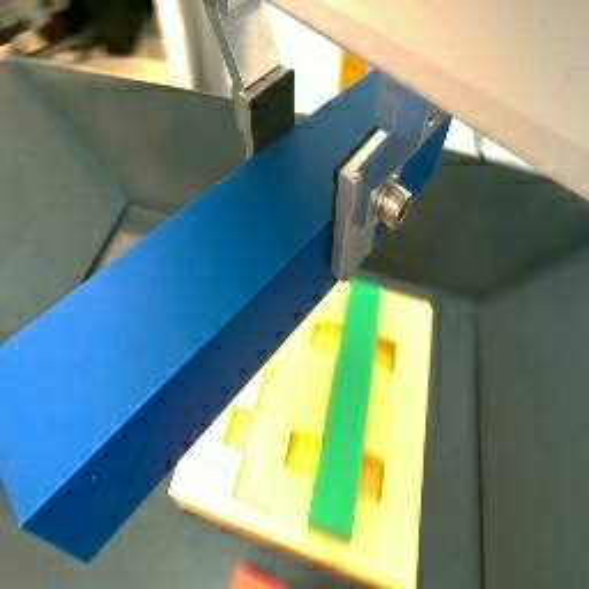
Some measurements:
Need the farther of the board at pixel (288, 426) and the spot at pixel (97, 104) from the camera.
(A) the spot at pixel (97, 104)
(B) the board at pixel (288, 426)
Answer: A
What is the range offset of the spot at pixel (182, 166) behind the spot at pixel (123, 537)?
(A) 40 centimeters
(B) 9 centimeters
(C) 14 centimeters
(D) 24 centimeters
Answer: C
Guess how far the spot at pixel (33, 348) is from the lens.
(A) 4 centimeters
(B) 6 centimeters
(C) 9 centimeters
(D) 3 centimeters
Answer: C
